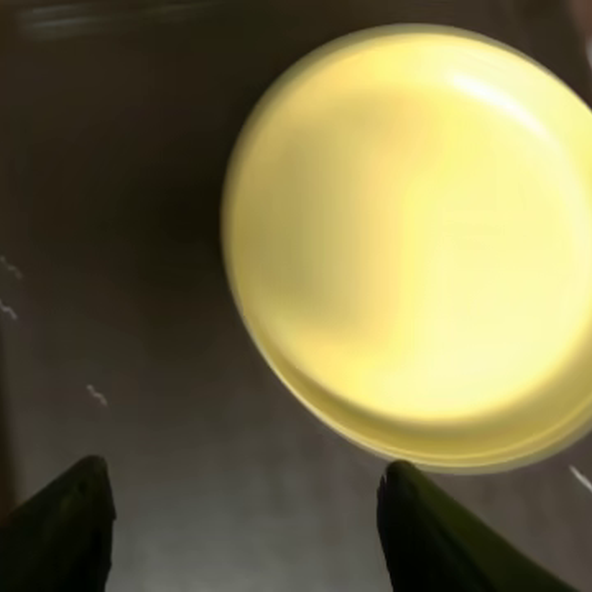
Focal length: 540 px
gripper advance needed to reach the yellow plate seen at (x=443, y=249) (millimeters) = 155
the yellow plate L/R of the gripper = right
